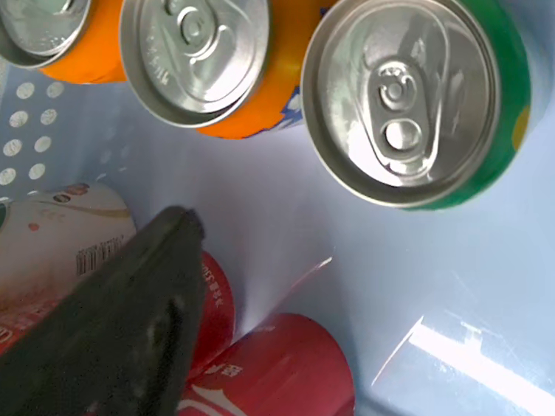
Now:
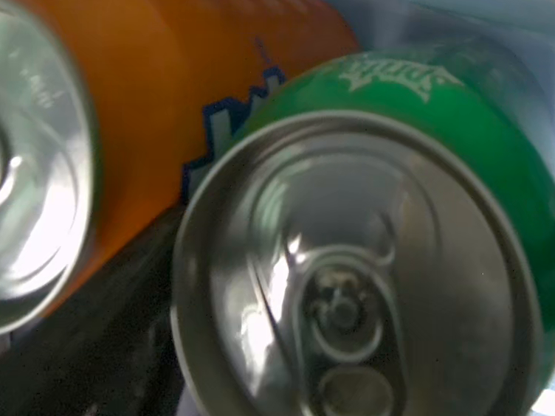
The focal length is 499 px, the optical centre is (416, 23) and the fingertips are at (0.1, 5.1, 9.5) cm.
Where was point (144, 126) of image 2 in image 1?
[293, 12]
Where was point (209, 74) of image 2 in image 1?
out of view
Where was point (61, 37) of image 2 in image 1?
out of view
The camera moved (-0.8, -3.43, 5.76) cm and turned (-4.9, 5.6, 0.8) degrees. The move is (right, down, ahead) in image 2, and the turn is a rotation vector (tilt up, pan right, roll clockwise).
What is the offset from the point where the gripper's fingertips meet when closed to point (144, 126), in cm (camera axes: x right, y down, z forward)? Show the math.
Match in image 1: (293, 12)
Lens distortion: small
With the camera's turn undone = (293, 12) rotated by (4.9, -5.6, -0.8) degrees = (238, -30)
Shift in y = -30 - 126 = -156 px
Pixels from centre = -30 - 23 = -53 px
Depth = (focal length · move down - pixels from centre · move ahead) / shift = (499 · (-3.43) - (-53) · 5.76) / (-156) = (-1711.57 - (-305.28)) / (-156) = -1406.29 / (-156) = 9.0 cm
Right of the camera ≈ -4.9 cm
Down from the camera ≈ 1.7 cm
From the fingertips = (right, down, depth) - fingertips = (-4.9, 1.7, 9.0) - (0.1, 5.1, 9.5) = (-5.0, -3.4, -0.5) cm
Is that point where the fingertips would close? no
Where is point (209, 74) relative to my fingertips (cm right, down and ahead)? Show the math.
Match in image 1: out of view, so can't triangulate
Estimated depth ≈ 9.7 cm
Right of the camera = (x - centre x) · depth / focal length = (209 - 416) · 9.7 / 499 = -4.0 cm
Down from the camera = (y - centre y) · depth / focal length = (74 - 23) · 9.7 / 499 = 1.0 cm
From the fingertips = (right, down, depth) - fingertips = (-4.0, 1.0, 9.7) - (0.1, 5.1, 9.5) = (-4.1, -4.1, 0.2) cm
Is that point where the fingertips would close? no
